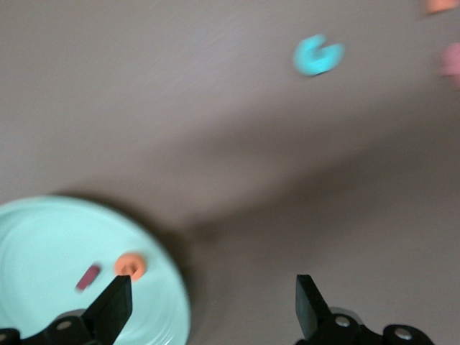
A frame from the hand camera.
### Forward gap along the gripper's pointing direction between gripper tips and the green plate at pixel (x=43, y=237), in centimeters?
7.1cm along the approach axis.

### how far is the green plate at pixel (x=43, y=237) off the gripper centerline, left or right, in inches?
5.9in left, roughly.

